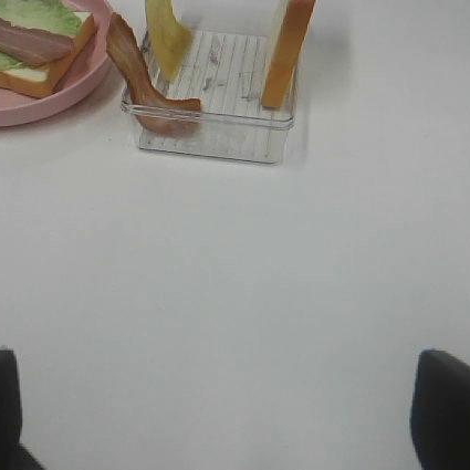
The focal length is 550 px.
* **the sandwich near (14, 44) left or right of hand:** left
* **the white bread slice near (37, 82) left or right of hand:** left
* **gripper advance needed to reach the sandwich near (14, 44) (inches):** 16
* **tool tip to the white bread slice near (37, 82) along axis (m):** 0.38
